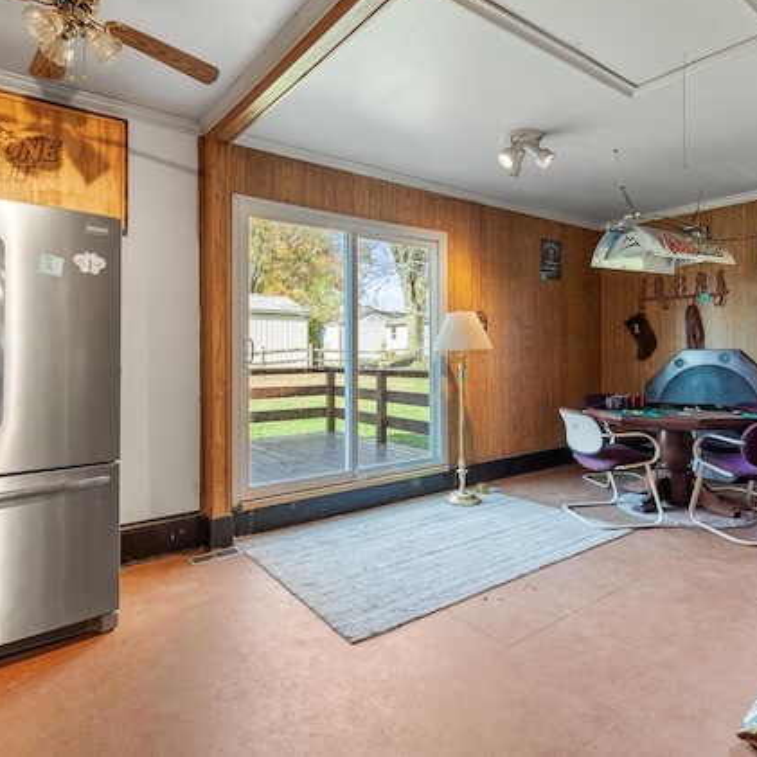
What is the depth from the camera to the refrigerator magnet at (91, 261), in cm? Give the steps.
Edges: (71, 260), (107, 265)
Actual span across the line of sight ≈ 15.8 cm
Span in the image = √((107 − 71)² + (265 − 260)²) = 36 px
Focal length ≈ 510 px
Depth = focal length × actual span / span in the image = 510 × 15.8 / 36 = 223.8 cm
